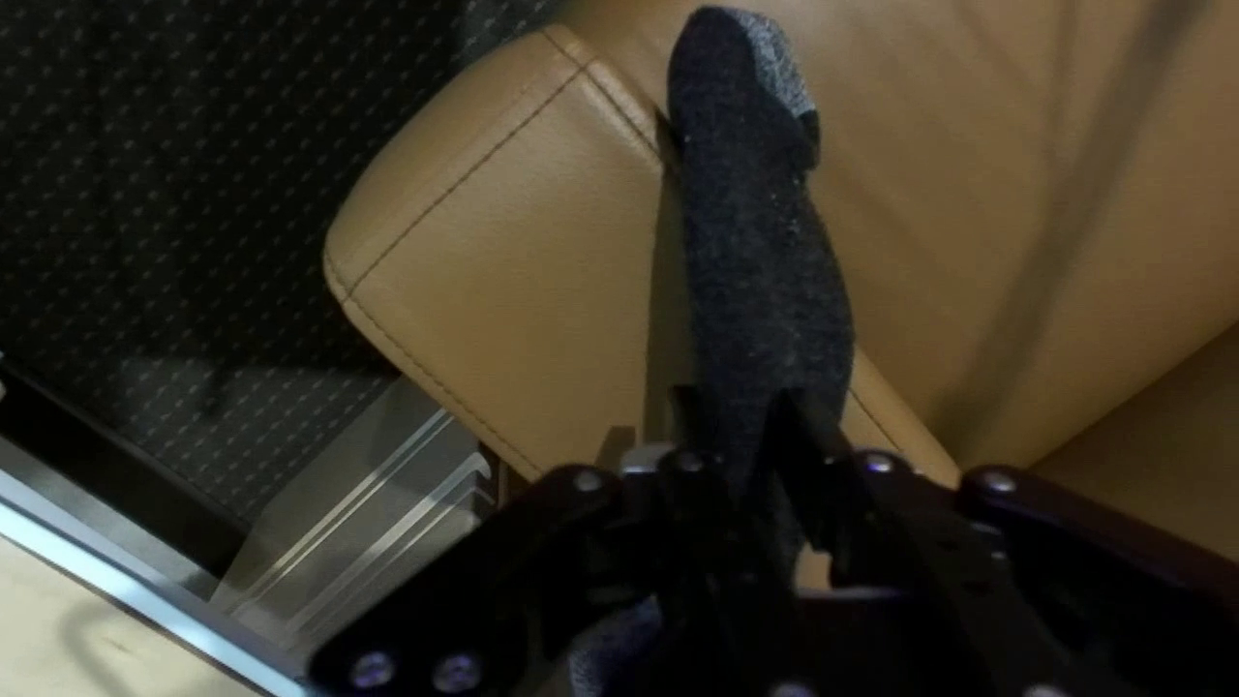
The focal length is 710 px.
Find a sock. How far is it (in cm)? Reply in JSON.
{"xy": [761, 260], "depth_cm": 17.9}
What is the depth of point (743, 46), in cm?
19.2
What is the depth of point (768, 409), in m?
0.169
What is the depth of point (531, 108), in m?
0.206
